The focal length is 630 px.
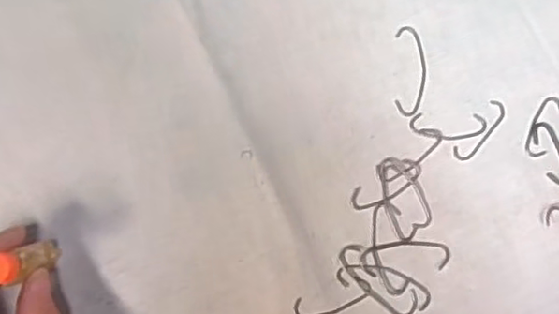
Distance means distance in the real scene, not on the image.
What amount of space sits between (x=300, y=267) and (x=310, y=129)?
7.3 cm

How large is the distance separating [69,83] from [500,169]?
0.236m

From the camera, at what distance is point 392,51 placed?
1.126 feet

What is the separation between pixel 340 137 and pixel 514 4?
123mm

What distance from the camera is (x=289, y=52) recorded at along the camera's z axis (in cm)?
34.2

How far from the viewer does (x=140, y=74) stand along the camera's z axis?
339 mm

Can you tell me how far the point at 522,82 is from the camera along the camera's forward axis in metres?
0.345

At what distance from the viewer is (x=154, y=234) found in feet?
1.075

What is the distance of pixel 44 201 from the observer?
0.327 meters

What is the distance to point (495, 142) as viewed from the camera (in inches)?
13.42

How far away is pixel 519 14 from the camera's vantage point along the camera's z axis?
0.348m

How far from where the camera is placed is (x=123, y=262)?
322 mm

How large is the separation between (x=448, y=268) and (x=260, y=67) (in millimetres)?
145

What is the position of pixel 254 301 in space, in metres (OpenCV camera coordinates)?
(-0.013, 0.074, 0.325)

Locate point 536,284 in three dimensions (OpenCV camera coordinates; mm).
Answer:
(134, 67, 334)

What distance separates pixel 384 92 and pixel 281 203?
82 mm

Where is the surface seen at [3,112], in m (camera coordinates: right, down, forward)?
(-0.149, -0.024, 0.334)

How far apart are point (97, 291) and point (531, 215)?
0.231 meters
